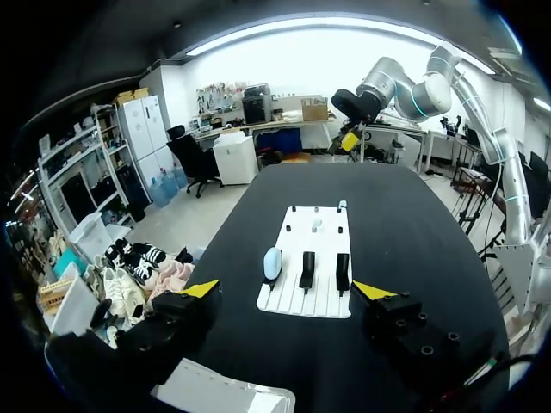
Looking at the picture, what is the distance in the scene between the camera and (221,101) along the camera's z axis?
9.162 feet

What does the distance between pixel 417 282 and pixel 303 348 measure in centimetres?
24.2

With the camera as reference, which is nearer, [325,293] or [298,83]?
[325,293]

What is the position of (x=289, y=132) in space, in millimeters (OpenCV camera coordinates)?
(25, -1327, 2664)

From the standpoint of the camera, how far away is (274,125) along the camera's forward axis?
2.43m

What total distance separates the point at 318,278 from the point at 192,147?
2.33 m

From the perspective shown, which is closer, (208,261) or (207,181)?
(208,261)

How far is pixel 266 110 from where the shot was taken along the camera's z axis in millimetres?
2430

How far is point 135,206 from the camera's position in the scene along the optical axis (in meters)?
2.15

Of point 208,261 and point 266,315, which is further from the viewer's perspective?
point 208,261

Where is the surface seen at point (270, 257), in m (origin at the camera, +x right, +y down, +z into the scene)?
(-0.028, 0.067, 0.292)

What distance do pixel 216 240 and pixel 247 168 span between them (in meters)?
2.06

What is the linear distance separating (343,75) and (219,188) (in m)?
2.72

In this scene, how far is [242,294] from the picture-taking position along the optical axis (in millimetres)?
307

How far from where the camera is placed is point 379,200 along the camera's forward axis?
503 mm

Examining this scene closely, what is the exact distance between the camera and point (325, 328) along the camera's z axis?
0.788ft

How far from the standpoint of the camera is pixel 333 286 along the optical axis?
293 mm

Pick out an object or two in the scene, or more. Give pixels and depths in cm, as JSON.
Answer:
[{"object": "case", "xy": [271, 262], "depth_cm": 28.9}]
